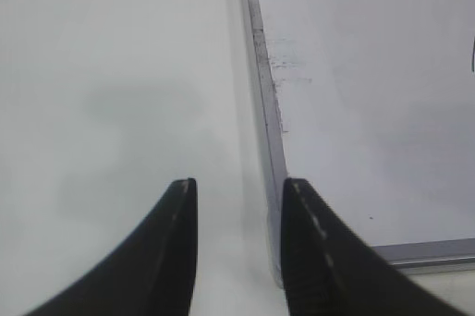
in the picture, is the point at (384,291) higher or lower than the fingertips lower
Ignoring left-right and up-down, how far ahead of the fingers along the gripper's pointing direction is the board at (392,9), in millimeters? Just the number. 347
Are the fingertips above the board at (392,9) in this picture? no
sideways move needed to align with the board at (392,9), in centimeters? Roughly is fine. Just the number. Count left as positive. -15
